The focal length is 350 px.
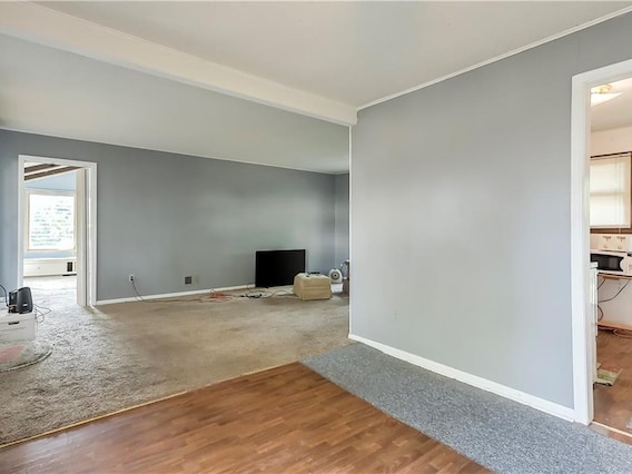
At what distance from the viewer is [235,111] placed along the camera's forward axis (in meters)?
3.91

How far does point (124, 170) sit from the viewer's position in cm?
554

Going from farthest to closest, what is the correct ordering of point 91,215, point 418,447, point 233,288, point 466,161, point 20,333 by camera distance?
point 233,288 → point 91,215 → point 20,333 → point 466,161 → point 418,447

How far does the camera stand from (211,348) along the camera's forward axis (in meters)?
3.47

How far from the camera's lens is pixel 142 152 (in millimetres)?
5737

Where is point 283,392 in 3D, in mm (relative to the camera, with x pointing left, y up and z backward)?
(247, -1149, -2588)

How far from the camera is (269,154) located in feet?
20.4

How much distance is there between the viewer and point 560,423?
2244mm

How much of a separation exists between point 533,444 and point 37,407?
3077mm

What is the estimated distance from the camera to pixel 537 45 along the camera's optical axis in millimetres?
2410

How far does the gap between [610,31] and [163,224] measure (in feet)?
19.3

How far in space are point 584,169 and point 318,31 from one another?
6.12 feet

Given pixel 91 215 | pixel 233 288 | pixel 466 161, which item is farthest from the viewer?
pixel 233 288

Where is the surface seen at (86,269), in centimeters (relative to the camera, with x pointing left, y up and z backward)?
(357, -51, -531)

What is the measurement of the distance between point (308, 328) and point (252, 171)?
154 inches

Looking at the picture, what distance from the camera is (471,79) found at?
9.13ft

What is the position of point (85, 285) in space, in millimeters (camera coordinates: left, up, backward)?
(3597, -752, -5314)

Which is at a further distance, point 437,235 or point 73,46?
point 437,235

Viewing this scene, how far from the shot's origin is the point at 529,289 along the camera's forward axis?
2.48m

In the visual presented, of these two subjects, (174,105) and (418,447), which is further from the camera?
(174,105)

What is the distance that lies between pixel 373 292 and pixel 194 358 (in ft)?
6.00

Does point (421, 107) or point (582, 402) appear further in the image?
point (421, 107)

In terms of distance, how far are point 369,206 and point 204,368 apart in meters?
2.17
